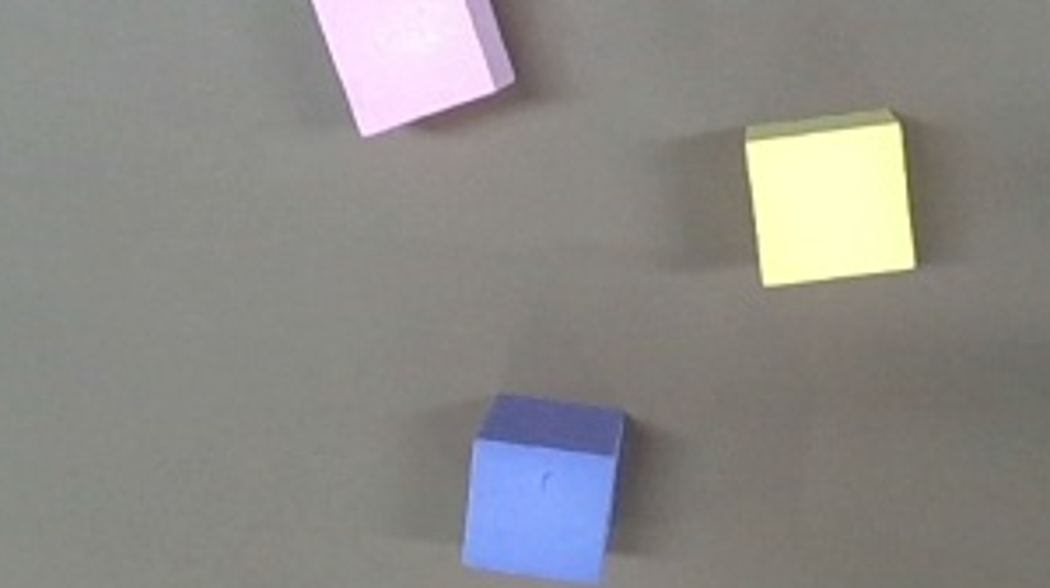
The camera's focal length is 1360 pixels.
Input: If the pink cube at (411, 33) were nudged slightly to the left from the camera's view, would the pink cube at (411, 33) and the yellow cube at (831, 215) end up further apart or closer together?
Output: Further apart
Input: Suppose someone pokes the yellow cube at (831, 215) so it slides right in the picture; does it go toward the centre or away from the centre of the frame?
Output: Away from the centre
